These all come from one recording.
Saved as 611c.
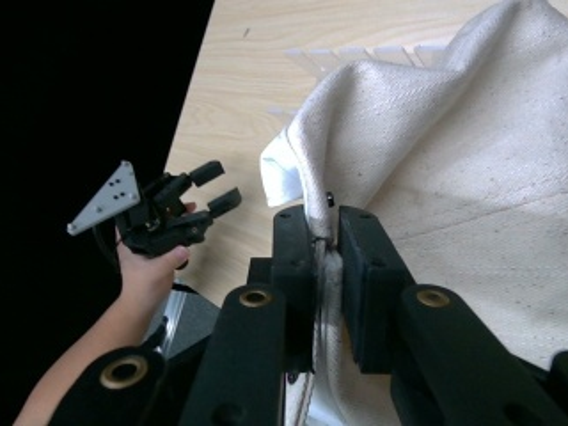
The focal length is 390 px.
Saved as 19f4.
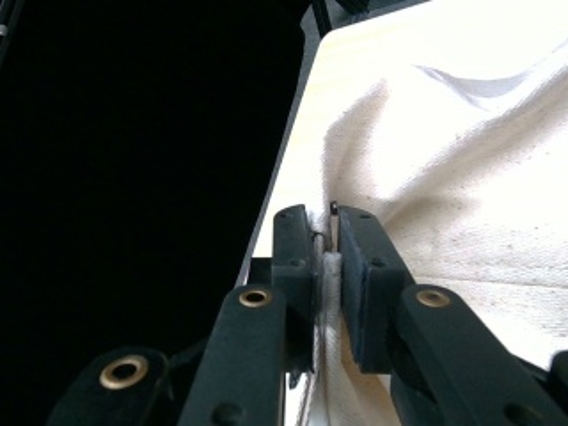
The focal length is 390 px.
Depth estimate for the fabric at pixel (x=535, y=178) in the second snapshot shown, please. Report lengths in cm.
17.0 centimeters or so.
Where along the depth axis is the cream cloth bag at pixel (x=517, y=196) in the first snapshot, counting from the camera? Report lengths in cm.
The depth is 16.9 centimeters.
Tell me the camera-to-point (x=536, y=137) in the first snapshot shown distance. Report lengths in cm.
Somewhere near 16.7 centimeters.
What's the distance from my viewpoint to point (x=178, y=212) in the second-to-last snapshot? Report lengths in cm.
46.9 centimeters.
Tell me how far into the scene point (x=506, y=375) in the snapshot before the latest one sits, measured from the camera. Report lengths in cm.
Roughly 5.4 centimeters from the viewpoint.
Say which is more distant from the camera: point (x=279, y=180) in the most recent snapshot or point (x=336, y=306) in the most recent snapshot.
The farther one is point (x=279, y=180) in the most recent snapshot.
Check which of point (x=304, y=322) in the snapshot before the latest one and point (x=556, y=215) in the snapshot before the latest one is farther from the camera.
Point (x=556, y=215) in the snapshot before the latest one is deeper.
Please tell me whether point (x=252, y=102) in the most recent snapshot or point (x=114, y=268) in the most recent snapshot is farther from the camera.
Probably point (x=252, y=102) in the most recent snapshot.
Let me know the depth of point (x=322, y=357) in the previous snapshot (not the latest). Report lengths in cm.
I'd estimate 9.4 centimeters.
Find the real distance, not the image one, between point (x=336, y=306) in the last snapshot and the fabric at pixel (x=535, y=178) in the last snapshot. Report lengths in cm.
Somewhere around 13.2 centimeters.
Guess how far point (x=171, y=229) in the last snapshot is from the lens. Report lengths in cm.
Close to 120.4 centimeters.
